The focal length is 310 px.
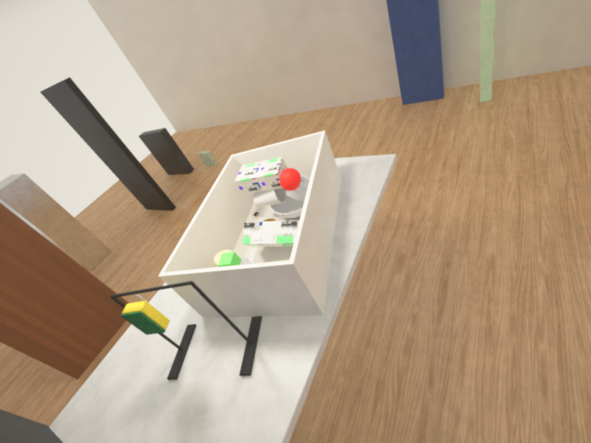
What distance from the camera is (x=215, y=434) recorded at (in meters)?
0.69

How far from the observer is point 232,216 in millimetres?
1168

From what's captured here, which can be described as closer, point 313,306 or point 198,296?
point 313,306

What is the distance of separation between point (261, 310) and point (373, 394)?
0.89m

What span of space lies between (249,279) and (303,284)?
13.7 centimetres

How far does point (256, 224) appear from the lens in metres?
0.99

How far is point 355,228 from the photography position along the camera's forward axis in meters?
1.00

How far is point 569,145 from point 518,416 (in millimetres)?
1798

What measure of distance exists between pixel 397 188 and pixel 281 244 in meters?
1.64

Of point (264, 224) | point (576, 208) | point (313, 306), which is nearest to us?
point (313, 306)

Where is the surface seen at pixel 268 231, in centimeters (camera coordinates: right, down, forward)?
(-8.6, 3.2, 97.9)

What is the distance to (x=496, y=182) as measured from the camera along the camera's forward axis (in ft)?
6.65

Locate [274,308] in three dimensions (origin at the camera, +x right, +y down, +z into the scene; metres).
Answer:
(-0.058, 0.239, 0.835)

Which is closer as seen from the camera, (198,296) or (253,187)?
(198,296)

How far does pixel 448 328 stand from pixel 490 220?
764mm

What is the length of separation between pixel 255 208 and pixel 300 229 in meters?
0.58

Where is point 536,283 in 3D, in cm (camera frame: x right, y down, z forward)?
(117.1, 30.3, 148.1)

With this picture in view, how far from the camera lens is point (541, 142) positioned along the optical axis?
7.014 feet

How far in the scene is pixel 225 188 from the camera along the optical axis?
3.784 feet

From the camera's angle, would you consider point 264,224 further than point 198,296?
Yes

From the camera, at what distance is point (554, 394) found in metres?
1.17

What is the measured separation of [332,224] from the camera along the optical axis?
3.330 ft

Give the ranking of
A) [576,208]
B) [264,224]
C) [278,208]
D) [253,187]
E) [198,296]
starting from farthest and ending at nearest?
[576,208] > [278,208] > [253,187] > [264,224] > [198,296]
